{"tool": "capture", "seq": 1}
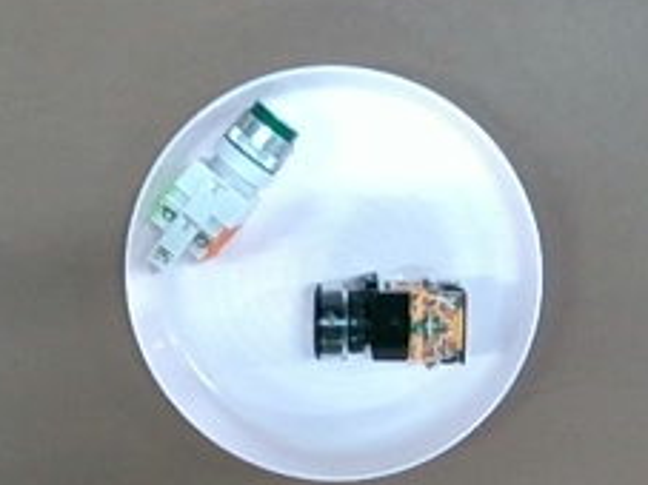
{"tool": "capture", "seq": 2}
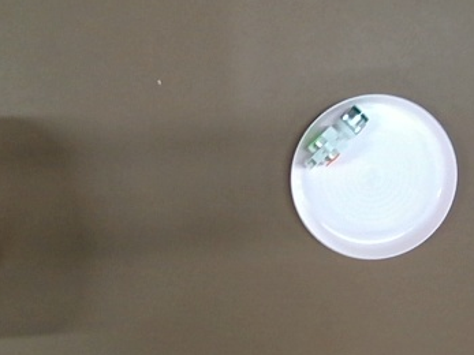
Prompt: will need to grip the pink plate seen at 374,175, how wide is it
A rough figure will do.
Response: roughly 19 cm

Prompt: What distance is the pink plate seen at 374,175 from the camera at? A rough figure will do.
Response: It's about 60 cm away.

